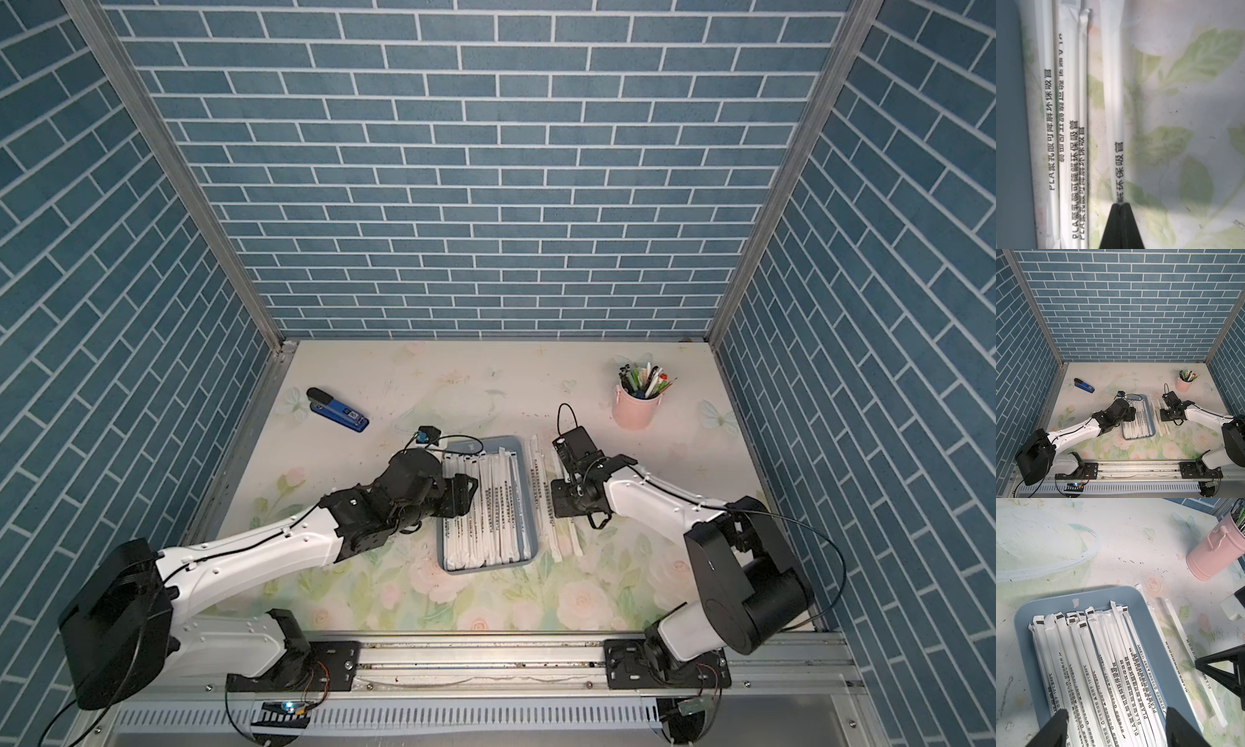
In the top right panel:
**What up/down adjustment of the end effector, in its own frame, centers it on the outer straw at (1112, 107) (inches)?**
up by 2.2

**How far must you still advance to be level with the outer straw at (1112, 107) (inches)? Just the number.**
1.2

